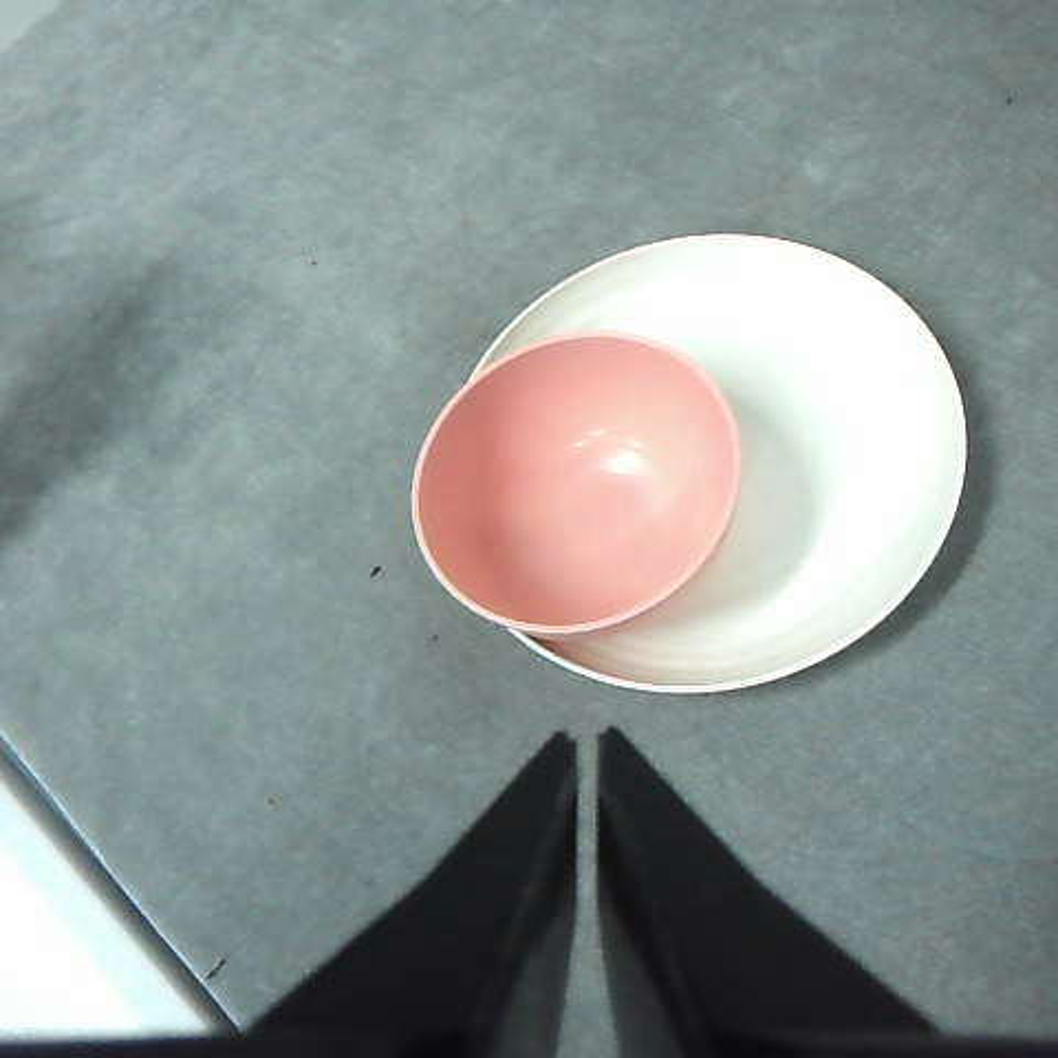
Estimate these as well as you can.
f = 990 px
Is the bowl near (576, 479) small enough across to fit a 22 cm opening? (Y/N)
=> Y.
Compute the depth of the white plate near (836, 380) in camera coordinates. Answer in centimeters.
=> Roughly 40.1 cm.
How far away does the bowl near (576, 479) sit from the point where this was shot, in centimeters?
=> I'd say 40.6 cm.
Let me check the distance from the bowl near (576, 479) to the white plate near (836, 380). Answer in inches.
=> Close to 4.4 in.
